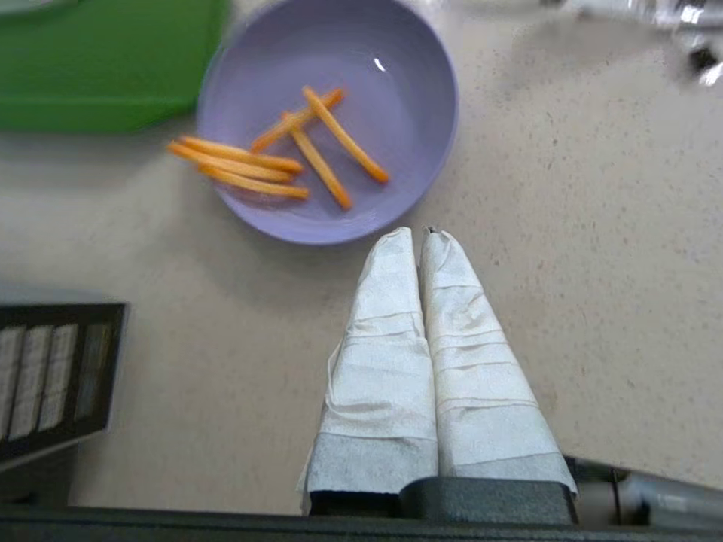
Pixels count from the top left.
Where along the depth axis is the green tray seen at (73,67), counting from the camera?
The green tray seen at (73,67) appears at a camera distance of 41.8 centimeters.
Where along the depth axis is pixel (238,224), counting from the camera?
Pixel (238,224) appears at a camera distance of 39.0 centimeters.
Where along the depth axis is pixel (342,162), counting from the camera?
Pixel (342,162) appears at a camera distance of 38.4 centimeters.
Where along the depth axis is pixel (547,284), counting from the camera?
Pixel (547,284) appears at a camera distance of 34.9 centimeters.
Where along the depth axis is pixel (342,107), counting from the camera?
Pixel (342,107) appears at a camera distance of 38.3 centimeters.
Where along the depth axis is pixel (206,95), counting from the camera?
Pixel (206,95) appears at a camera distance of 37.6 centimeters.
